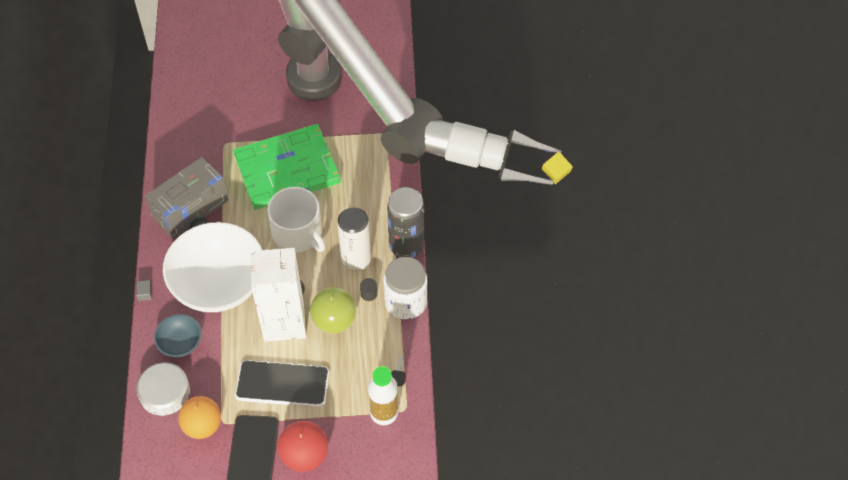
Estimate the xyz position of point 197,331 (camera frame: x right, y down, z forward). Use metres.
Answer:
(-0.391, 0.158, 2.187)

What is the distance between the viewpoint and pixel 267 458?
2.07 m

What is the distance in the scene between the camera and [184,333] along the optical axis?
2.20 metres

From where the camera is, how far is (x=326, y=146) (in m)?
2.38

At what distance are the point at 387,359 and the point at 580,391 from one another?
95.2 centimetres

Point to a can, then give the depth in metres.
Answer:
(354, 238), 2.167 metres

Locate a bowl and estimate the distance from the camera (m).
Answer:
[211,267], 2.264 m

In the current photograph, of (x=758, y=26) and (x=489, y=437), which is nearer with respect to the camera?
(x=489, y=437)

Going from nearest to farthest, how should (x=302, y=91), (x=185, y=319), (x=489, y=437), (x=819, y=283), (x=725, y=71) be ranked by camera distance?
(x=185, y=319) → (x=302, y=91) → (x=489, y=437) → (x=819, y=283) → (x=725, y=71)

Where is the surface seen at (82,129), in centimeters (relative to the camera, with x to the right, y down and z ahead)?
(-84.3, -27.3, 312.8)

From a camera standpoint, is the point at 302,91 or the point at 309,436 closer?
the point at 309,436

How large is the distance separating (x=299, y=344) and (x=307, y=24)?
0.59 meters

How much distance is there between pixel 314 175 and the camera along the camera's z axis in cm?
234.8

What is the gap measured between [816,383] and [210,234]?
155.9 centimetres

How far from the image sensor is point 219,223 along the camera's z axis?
7.366 feet

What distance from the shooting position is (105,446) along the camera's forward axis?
2.93 meters

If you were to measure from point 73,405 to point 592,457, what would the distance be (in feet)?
3.95

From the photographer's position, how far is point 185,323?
2199 mm

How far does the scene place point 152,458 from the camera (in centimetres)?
208.0
